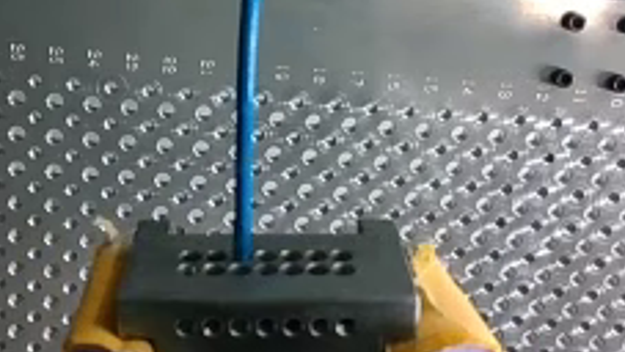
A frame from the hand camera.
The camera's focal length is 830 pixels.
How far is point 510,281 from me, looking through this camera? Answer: Somewhere near 19.3 in.
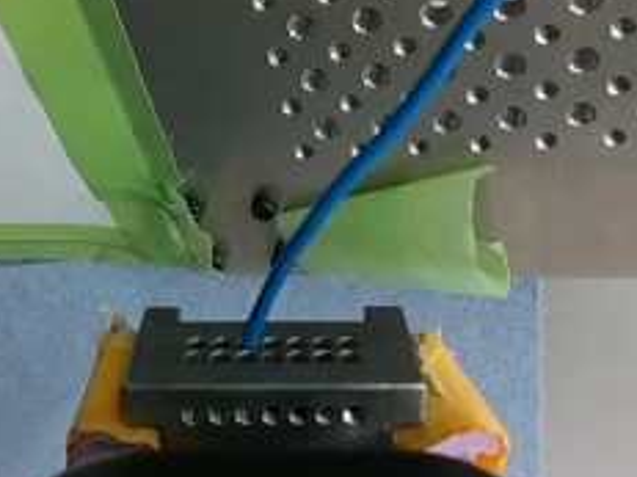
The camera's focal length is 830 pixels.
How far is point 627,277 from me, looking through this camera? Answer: Somewhere near 12.5 in.
